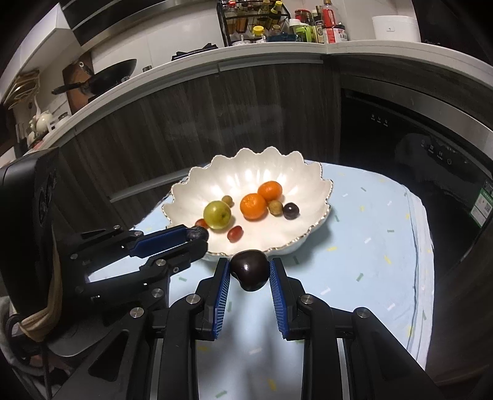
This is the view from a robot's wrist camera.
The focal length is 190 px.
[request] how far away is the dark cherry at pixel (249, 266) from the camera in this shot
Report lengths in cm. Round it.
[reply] 12 cm
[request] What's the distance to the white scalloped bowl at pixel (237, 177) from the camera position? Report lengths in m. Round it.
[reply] 0.41 m
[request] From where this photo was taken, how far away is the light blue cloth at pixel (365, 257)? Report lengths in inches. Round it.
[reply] 9 in
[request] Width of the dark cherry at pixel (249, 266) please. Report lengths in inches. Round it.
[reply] 1 in
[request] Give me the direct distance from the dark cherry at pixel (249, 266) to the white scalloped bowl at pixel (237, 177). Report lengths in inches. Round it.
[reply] 13 in
